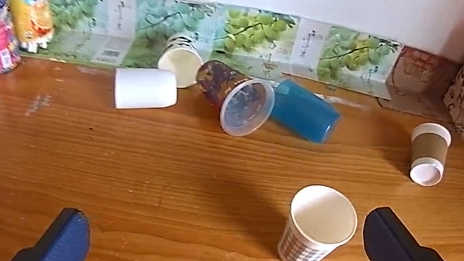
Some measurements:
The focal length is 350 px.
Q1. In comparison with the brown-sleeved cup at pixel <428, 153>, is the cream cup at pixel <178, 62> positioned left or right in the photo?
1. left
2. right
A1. 1. left

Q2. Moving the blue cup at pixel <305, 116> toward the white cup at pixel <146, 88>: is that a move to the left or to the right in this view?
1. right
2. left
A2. 2. left

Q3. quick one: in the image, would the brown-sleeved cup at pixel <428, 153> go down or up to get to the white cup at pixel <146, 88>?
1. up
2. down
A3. 1. up

